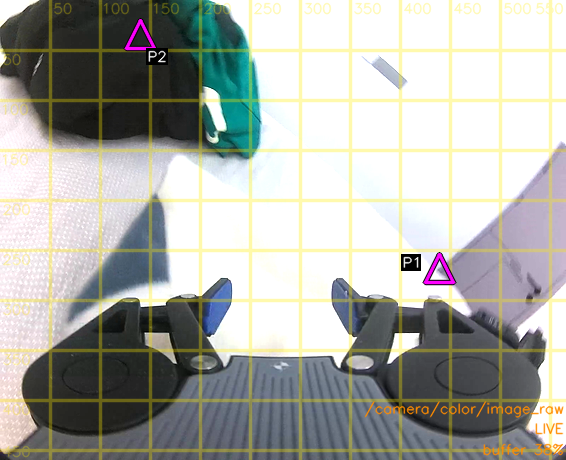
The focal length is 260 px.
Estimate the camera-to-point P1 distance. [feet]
5.6
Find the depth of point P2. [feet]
0.7
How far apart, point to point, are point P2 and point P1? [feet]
6.9
